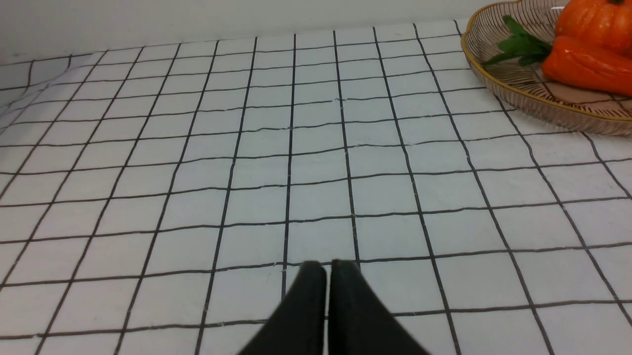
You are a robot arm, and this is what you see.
depth reading for pixel [584, 220] (cm) ... 29.6
pixel [84, 46] camera depth (cm) ... 54.8
pixel [141, 54]–pixel [136, 255] distance (cm) ... 31.6
pixel [585, 332] depth value (cm) ... 24.0
larger camera distance pixel [412, 202] or pixel [141, 54] ... pixel [141, 54]
